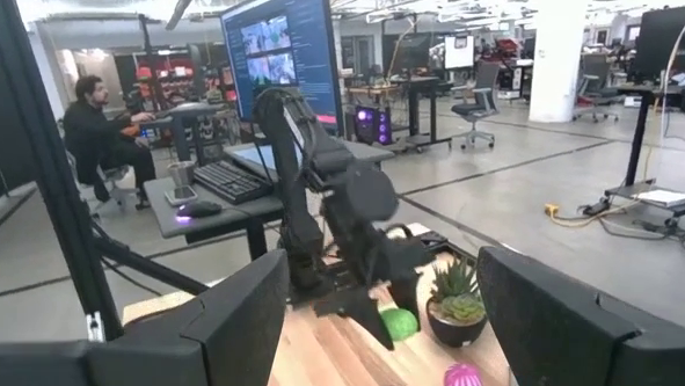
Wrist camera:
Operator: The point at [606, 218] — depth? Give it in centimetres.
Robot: Approximately 298.1 centimetres.
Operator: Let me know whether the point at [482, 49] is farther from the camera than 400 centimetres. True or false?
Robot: True.
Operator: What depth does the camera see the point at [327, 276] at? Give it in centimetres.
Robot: Approximately 79.6 centimetres.
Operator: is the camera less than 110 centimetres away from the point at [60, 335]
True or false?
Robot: False.
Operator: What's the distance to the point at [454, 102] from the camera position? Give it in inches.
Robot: Approximately 239.4 inches.
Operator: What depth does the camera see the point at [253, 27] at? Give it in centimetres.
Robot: Approximately 127.9 centimetres.
